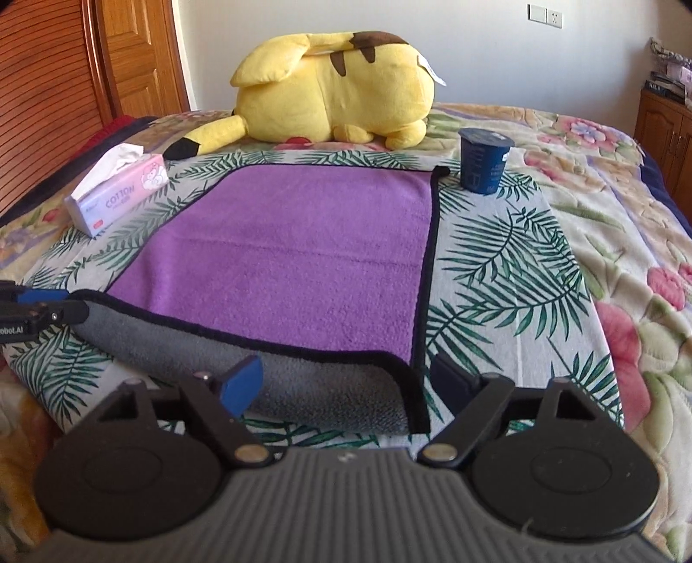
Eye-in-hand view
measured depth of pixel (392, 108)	47.2 cm
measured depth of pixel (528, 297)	21.8 cm
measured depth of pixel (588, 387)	15.7 cm
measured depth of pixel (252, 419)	16.0 cm
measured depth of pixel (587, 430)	5.2 cm
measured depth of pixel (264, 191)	35.3 cm
